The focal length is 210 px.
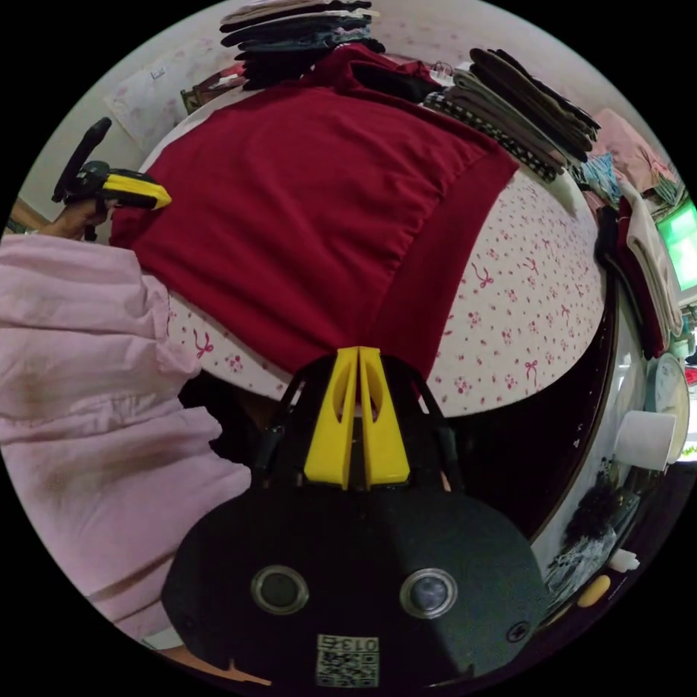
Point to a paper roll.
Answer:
(646, 439)

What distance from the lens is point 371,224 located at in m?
0.20

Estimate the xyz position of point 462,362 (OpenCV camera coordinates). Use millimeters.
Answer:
(118, 14, 197)

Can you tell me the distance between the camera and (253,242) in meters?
0.20

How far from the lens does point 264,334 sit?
0.19 m

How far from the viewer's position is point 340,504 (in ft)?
0.15

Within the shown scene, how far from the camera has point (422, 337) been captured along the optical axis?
0.635ft

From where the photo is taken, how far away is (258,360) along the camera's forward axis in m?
0.19

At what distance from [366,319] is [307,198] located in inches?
6.48

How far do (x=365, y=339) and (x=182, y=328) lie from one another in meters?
0.21

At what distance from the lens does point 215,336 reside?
0.20 meters

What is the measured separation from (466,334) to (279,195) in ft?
0.90

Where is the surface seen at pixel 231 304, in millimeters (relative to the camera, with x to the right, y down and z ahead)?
(-121, -46, 193)

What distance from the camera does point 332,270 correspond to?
0.20m

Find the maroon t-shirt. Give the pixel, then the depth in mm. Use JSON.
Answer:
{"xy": [308, 205], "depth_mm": 206}

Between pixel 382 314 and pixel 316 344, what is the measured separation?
6.9cm
